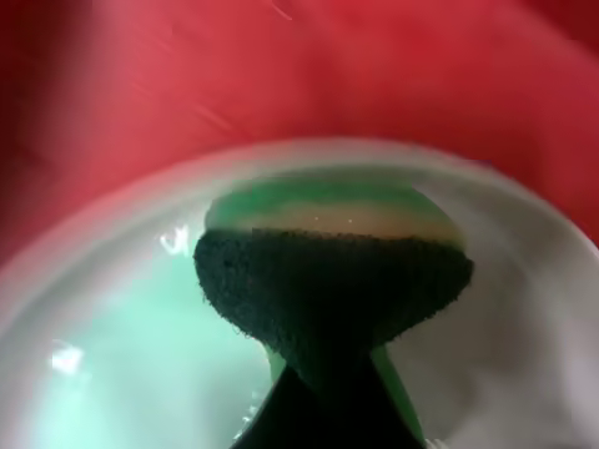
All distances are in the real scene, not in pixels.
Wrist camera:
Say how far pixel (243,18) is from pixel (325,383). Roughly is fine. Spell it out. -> three inches
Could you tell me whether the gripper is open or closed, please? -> It looks closed on an object.
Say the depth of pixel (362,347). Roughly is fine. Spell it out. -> three inches
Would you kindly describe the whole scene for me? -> A sponge-like object with dark, tan and green parts is seen close up over a shiny white dish. The dish has pale green reflections and bright highlights, and a blurry red surface lies behind it.
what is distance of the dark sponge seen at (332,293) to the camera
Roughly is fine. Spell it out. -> three inches
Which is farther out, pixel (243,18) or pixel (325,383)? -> pixel (243,18)
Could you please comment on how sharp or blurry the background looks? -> The background is quite blurry and out of focus.
